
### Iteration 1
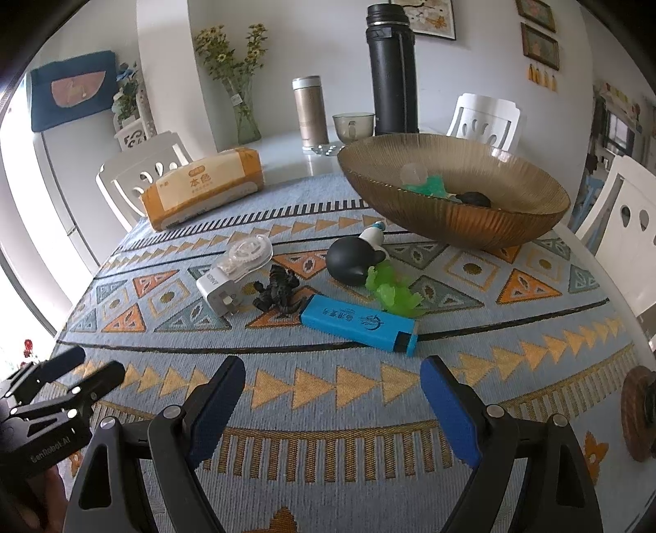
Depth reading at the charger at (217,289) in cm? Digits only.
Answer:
17.9
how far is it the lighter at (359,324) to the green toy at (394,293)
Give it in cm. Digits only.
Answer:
3.1
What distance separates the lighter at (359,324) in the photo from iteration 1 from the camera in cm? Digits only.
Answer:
15.9

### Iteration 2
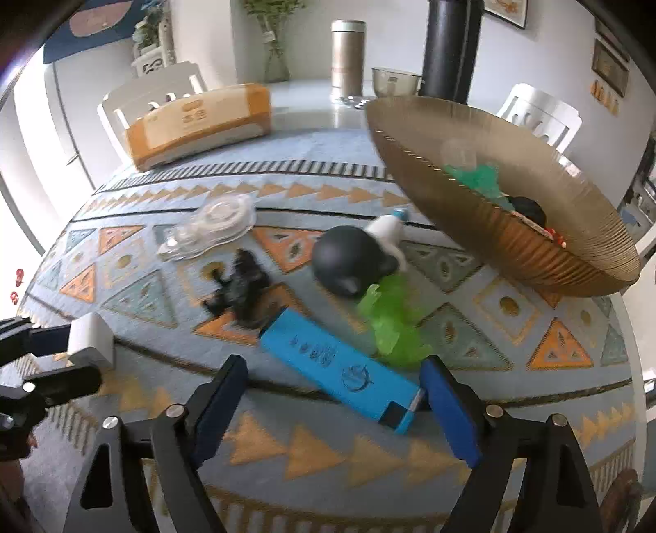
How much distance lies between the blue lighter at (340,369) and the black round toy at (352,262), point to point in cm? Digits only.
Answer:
4.8
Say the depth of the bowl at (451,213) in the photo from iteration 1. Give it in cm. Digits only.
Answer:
15.3
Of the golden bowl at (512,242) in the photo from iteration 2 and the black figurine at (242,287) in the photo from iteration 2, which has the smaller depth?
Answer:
golden bowl
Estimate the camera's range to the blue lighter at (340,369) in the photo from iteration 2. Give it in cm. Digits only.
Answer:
10.5
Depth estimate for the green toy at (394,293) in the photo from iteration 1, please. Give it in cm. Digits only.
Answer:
16.4
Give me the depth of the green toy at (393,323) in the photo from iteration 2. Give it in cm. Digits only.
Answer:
10.9
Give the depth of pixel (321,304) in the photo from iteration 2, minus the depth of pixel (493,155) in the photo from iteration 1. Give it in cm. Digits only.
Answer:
-12.3
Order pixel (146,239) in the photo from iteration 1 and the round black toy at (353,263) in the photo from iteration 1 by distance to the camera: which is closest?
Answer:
round black toy at (353,263) in the photo from iteration 1
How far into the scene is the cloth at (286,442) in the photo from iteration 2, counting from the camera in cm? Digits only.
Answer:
9.7
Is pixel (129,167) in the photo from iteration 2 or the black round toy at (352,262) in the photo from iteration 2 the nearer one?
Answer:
black round toy at (352,262) in the photo from iteration 2
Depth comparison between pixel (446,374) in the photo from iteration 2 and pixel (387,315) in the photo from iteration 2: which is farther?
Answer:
pixel (387,315) in the photo from iteration 2
